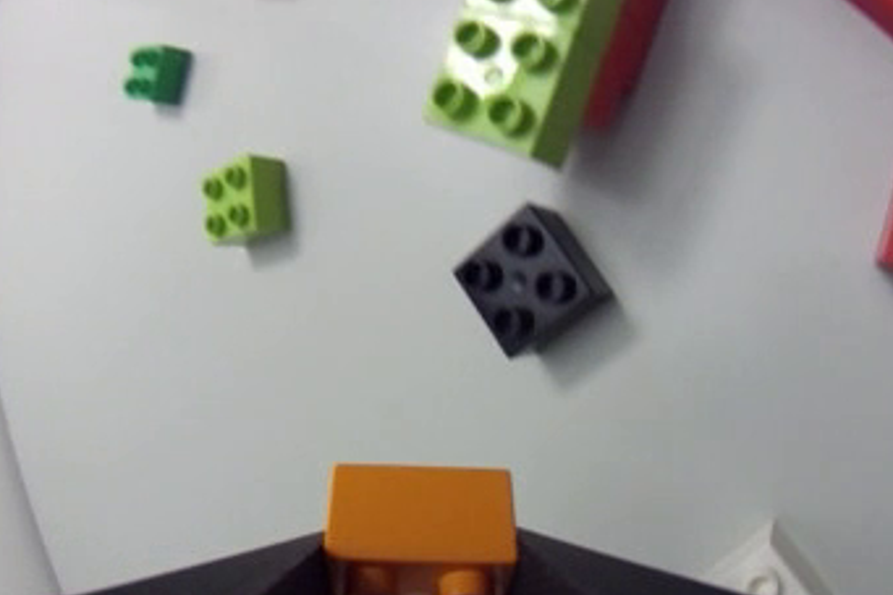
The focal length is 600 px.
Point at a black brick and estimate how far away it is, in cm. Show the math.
Location: (535, 281)
Edges: (480, 316), (580, 244)
Apparent span = sqrt((580 - 480)^2 + (316 - 244)^2) = 123 px
True span: about 3.4 cm
Distance from the camera = focal length * true span / apparent span = 600 * 3.4 / 123 = 16.6 cm
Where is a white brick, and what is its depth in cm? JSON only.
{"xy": [776, 567], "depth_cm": 12.5}
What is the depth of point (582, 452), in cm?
17.4
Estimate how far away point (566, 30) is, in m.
0.110
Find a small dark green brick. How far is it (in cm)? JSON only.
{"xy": [158, 77], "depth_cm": 25.6}
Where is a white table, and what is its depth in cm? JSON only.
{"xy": [132, 381], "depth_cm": 33.1}
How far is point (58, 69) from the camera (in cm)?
38.0
